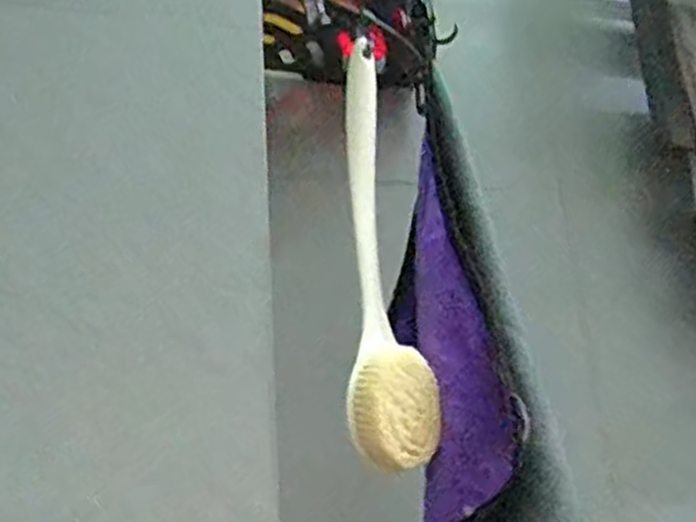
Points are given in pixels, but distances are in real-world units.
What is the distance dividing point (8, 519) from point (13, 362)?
8.7cm

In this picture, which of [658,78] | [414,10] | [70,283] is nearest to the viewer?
[70,283]

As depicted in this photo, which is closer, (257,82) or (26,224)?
(26,224)

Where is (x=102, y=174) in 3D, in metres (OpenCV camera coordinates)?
(-0.160, -0.056, 0.527)

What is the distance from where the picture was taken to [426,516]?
0.568 metres

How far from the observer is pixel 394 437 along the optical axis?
54.0 cm

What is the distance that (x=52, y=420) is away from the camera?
1.525 feet

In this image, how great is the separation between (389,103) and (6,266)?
487 millimetres

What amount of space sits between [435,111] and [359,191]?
0.093 metres

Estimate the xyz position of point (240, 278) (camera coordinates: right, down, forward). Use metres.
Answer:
(-0.069, 0.011, 0.514)

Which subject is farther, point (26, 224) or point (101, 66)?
point (101, 66)

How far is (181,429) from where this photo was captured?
48.0cm

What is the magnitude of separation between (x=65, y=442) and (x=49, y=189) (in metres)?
0.160

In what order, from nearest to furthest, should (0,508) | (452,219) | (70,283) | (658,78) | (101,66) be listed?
(0,508), (70,283), (101,66), (452,219), (658,78)

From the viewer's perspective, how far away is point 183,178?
1.750 ft

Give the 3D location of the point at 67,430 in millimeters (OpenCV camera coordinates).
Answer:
(-162, 98, 465)

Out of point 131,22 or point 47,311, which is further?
point 131,22

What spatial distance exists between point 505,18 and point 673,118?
405 mm

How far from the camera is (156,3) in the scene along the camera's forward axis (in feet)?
1.897

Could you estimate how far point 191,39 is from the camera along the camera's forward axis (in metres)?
0.571

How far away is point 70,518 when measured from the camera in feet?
1.485

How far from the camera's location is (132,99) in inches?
21.76

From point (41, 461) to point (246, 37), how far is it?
318 mm
